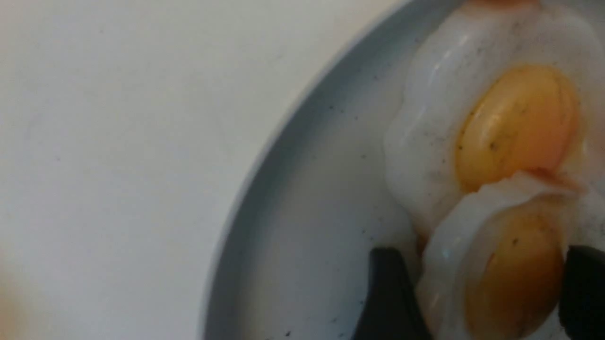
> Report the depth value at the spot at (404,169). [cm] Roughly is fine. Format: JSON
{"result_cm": 11}
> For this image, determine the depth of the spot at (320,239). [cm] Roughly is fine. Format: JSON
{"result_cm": 11}
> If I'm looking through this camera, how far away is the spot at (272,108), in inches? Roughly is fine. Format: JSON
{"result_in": 4}
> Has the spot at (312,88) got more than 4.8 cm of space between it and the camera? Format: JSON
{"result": true}
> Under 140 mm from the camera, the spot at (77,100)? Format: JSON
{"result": true}
